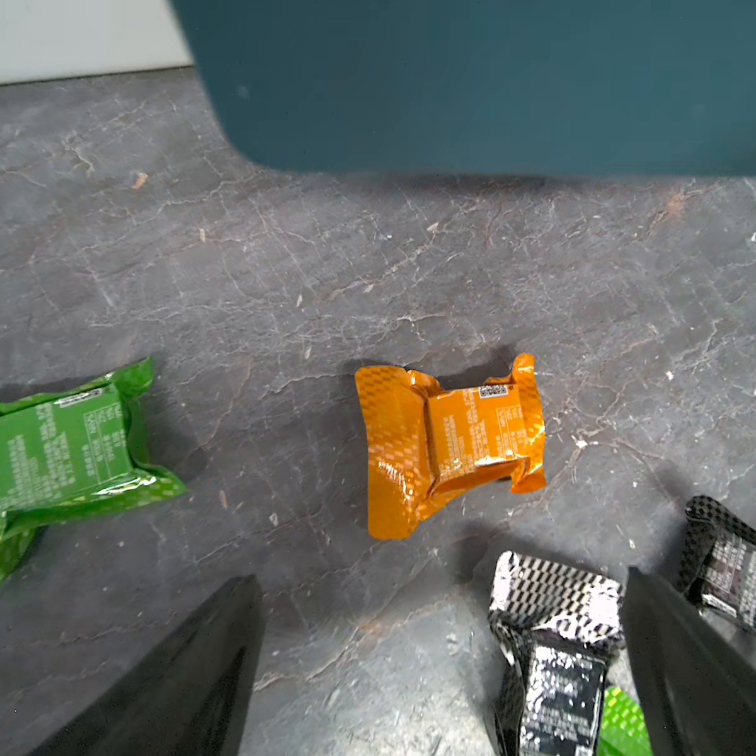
For alignment with the green cookie packet at (x=40, y=460), the direction of travel is left.
Only counting the approach direction, the green cookie packet at (x=40, y=460) is forward of the fingertip plane by 57 mm.
